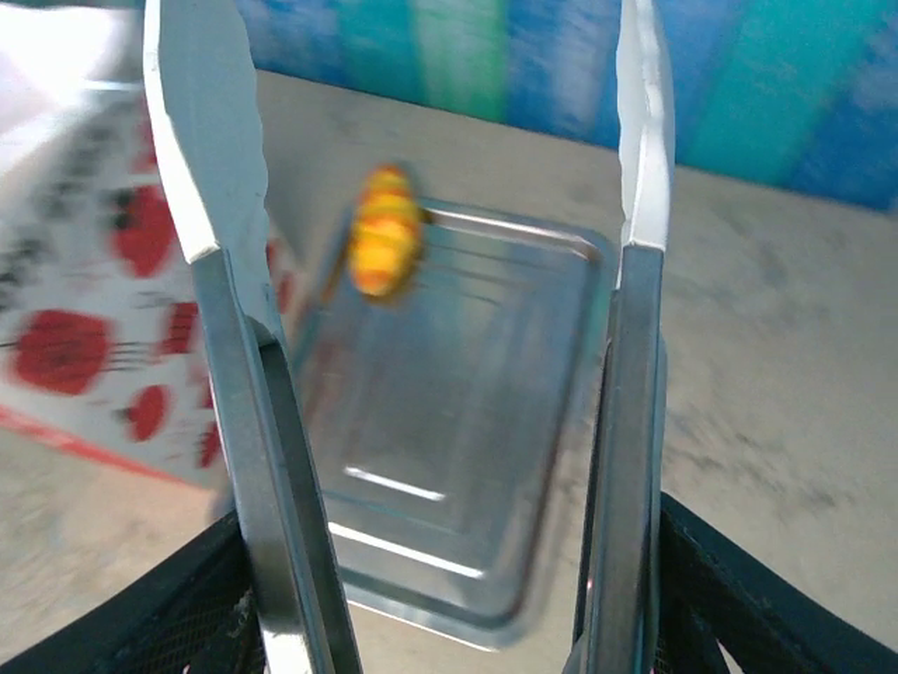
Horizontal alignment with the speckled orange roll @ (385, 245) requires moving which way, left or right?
Should be left.

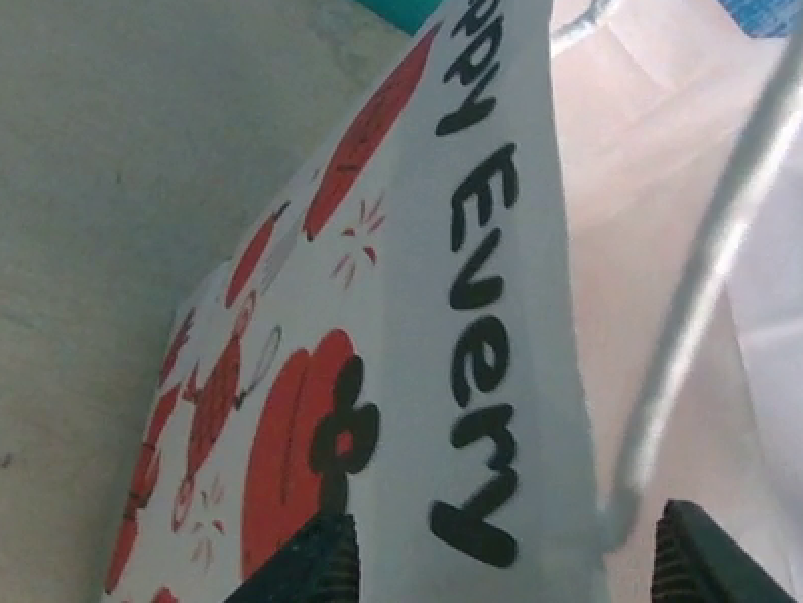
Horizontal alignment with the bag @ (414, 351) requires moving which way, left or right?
Should be left.

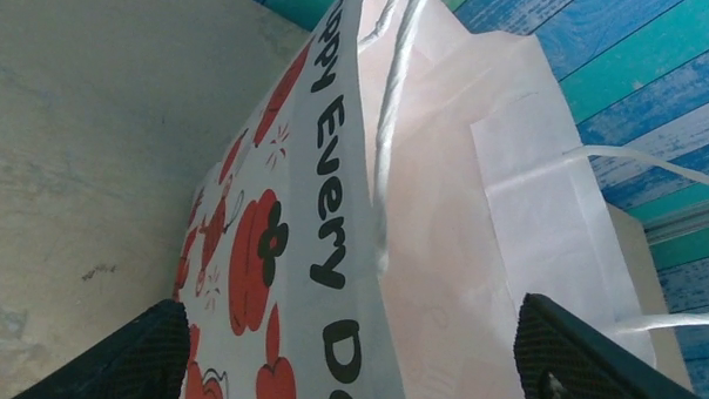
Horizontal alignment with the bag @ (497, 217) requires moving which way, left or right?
Should be right.

